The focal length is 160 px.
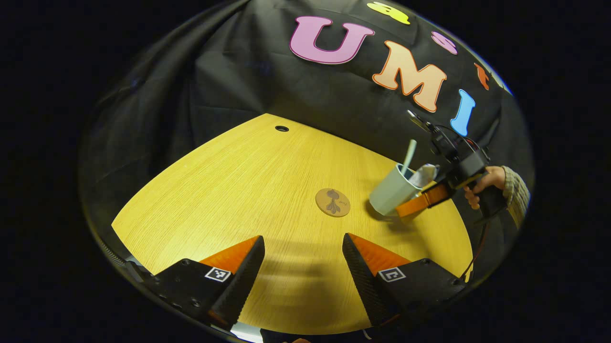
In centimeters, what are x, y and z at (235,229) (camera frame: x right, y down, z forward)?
(-11.3, 9.7, 21.2)

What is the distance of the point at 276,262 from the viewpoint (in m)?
0.190

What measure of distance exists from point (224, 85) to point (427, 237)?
3.021 ft

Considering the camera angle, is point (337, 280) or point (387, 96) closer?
point (337, 280)

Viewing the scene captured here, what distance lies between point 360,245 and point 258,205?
7.85 inches

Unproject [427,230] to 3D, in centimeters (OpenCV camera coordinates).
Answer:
(35.8, 18.4, 31.5)

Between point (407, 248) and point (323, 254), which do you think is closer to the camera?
point (323, 254)

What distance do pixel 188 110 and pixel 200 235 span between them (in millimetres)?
620

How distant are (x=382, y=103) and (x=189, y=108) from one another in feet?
2.667

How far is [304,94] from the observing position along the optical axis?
533 millimetres

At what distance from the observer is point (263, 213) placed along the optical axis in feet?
0.833

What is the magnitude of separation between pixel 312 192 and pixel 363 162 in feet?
0.939

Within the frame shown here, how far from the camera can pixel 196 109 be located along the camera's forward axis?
47.5 cm

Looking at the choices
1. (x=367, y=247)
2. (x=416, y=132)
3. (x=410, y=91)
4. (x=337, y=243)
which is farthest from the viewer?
(x=416, y=132)

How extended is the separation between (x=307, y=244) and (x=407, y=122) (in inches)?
25.43

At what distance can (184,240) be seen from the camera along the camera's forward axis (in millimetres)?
158

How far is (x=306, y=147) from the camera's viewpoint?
0.477 metres

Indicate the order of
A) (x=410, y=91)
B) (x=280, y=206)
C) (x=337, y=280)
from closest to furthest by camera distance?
(x=337, y=280) < (x=280, y=206) < (x=410, y=91)

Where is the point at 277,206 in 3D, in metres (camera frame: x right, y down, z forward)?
(-0.053, 0.065, 0.276)

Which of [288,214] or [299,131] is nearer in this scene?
[288,214]

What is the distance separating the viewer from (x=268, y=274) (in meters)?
0.171

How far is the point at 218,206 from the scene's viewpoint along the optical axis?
0.765 feet

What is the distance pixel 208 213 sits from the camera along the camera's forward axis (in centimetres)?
21.5
